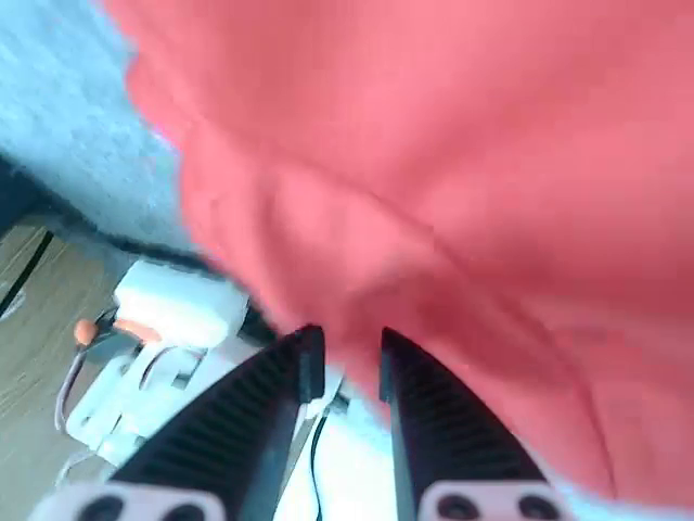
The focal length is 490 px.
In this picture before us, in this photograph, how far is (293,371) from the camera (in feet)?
0.37

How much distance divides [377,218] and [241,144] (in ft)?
0.12

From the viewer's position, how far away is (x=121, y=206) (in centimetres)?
17.0

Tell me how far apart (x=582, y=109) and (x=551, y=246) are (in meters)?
0.03

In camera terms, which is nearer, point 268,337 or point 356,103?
point 356,103

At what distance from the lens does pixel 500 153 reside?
88 mm

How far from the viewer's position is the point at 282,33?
83 mm

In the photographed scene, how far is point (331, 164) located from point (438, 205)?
25mm

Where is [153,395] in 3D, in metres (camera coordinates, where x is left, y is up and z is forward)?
(0.083, -0.055, 0.200)

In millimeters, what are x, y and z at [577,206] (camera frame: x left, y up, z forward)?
(-40, 10, 89)

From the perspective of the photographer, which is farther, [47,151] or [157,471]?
[47,151]

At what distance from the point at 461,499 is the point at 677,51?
68 millimetres

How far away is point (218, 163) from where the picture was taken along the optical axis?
12.3 cm

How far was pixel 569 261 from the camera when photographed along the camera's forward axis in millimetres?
101

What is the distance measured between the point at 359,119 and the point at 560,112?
0.04 meters

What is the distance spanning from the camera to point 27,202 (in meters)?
0.19

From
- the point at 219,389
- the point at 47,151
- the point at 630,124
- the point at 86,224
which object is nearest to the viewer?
the point at 630,124

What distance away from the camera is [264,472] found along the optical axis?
0.09 m

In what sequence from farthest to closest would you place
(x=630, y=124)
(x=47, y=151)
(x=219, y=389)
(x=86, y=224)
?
(x=86, y=224) → (x=47, y=151) → (x=219, y=389) → (x=630, y=124)

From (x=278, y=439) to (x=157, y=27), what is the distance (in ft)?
0.27

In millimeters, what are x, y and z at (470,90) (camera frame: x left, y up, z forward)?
(-18, 28, 79)

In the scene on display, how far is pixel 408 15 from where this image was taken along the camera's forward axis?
0.07m

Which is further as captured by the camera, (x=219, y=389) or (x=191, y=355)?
(x=191, y=355)
